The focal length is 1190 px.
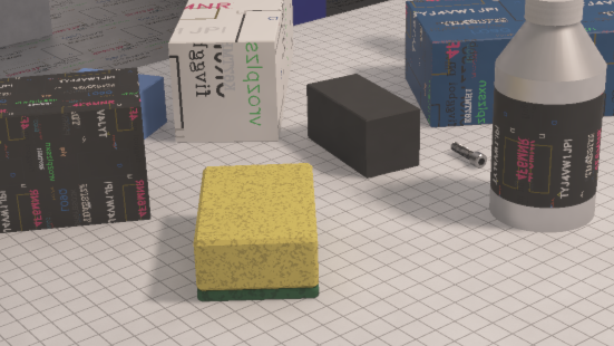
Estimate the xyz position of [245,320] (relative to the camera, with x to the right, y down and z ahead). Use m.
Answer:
(-0.030, 0.073, 0.589)

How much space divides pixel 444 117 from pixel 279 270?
0.820 ft

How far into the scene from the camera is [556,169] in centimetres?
65.2

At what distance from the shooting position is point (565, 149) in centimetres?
64.7

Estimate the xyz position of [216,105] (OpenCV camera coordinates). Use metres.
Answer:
(-0.060, -0.045, 0.788)

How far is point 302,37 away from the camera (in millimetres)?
1003

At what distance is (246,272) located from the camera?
0.599 m

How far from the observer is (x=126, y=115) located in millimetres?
666

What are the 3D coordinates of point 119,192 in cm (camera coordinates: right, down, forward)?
(-10.8, 1.1, 68.4)

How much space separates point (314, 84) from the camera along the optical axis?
783 mm

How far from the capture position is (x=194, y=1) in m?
0.856

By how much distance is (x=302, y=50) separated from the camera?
3.184 ft

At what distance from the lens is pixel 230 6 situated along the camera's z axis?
2.765 ft
